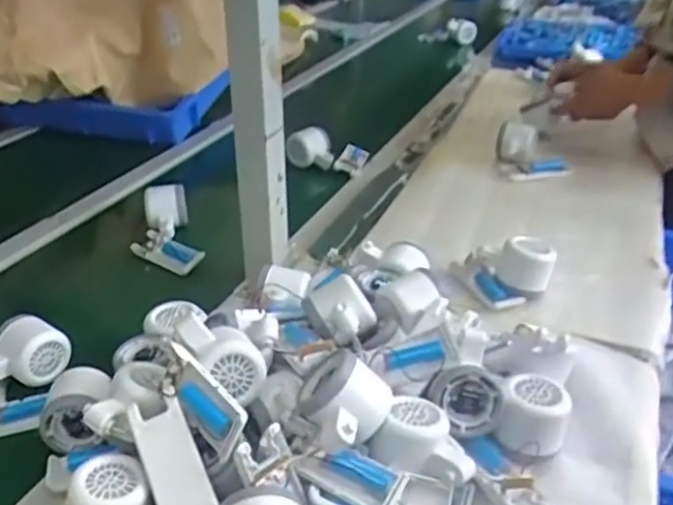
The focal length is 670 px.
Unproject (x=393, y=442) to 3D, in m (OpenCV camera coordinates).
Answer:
(0.042, 0.141, 0.499)

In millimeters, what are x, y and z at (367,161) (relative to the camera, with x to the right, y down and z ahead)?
(50, -147, 1083)

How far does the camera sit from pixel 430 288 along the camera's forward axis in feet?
2.16

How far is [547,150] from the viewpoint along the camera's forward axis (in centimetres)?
121.1

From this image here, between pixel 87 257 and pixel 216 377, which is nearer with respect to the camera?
pixel 216 377

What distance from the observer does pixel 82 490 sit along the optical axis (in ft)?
1.49

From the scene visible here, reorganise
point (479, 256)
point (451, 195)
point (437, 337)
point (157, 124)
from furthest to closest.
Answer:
point (157, 124)
point (451, 195)
point (479, 256)
point (437, 337)

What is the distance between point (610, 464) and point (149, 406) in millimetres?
381

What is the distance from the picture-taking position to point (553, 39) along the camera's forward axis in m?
1.81

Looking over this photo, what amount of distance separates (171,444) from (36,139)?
84.0cm

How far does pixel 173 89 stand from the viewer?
48.36 inches

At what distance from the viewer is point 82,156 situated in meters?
1.18

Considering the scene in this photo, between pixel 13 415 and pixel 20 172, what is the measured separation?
68.8 cm

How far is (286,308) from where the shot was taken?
655mm

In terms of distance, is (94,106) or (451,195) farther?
(94,106)

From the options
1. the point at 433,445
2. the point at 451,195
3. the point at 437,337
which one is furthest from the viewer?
the point at 451,195

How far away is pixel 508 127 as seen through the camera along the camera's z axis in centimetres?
111.5

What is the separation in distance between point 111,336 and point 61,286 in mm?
132

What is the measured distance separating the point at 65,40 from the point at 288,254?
592 millimetres

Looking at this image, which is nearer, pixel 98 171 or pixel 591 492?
pixel 591 492

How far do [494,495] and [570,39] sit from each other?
1517 millimetres

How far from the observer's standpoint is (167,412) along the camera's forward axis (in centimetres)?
48.5

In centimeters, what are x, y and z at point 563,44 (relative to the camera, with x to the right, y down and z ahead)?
(57.9, -53.0, 174.1)
